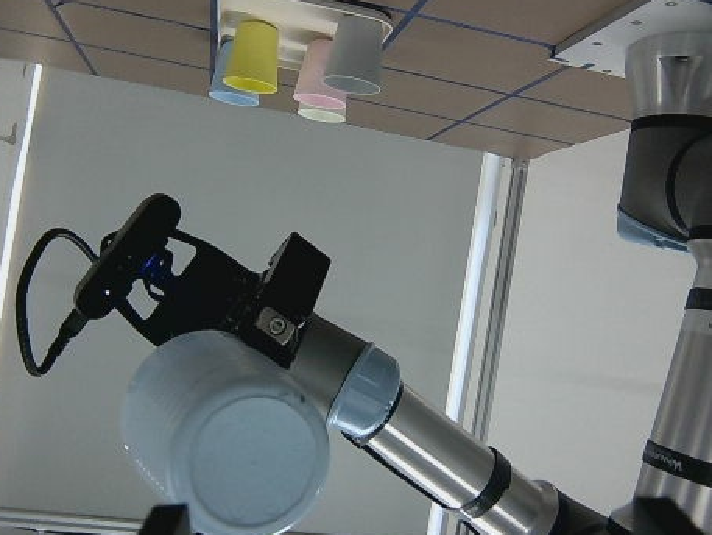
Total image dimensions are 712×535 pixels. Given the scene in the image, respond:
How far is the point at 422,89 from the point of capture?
121.1cm

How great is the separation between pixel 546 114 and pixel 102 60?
32.12 inches

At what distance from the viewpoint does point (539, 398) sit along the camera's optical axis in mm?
2847

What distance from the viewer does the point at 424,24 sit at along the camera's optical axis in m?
0.910

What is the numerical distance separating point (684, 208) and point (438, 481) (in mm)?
370

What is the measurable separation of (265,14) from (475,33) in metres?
0.278

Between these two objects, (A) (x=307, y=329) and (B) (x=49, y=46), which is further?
(B) (x=49, y=46)

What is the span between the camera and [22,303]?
0.383m

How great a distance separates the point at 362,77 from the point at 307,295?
576 millimetres

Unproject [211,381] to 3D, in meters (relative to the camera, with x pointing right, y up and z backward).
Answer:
(-0.051, -0.040, -0.256)

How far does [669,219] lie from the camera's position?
2.528ft

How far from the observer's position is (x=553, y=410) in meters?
2.857

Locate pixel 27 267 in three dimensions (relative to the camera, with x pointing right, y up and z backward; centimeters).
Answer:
(-17.6, 0.0, -38.7)

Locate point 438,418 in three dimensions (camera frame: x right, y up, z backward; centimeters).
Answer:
(8.2, -15.0, -72.1)

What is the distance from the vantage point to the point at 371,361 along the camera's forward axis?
0.587 meters

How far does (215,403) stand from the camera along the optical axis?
9.66 inches

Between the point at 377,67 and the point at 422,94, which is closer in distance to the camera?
the point at 377,67

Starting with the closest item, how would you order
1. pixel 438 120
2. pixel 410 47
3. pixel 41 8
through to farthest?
pixel 410 47, pixel 41 8, pixel 438 120

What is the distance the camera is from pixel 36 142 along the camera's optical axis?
246.3 centimetres

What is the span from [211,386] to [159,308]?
202 mm

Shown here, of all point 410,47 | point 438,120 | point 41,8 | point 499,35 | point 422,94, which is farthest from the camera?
point 438,120

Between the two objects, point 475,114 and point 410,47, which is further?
point 475,114

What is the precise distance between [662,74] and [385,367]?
475mm
